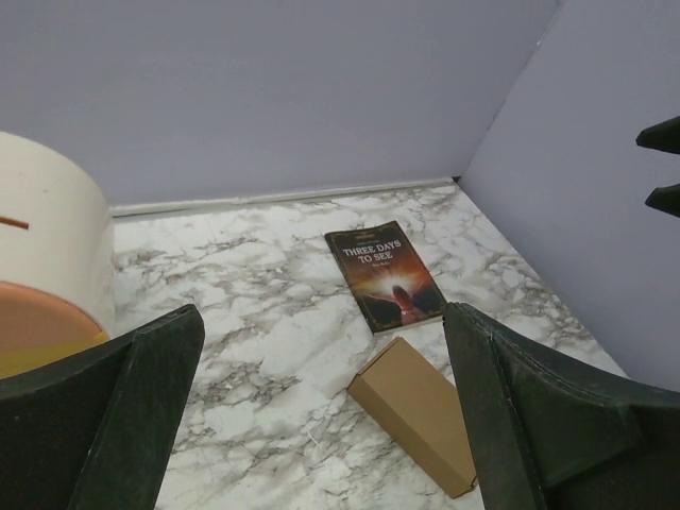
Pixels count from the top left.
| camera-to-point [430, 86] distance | 29.9in. |
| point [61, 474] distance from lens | 2.9in. |
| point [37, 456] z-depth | 2.7in. |
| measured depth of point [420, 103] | 30.7in. |
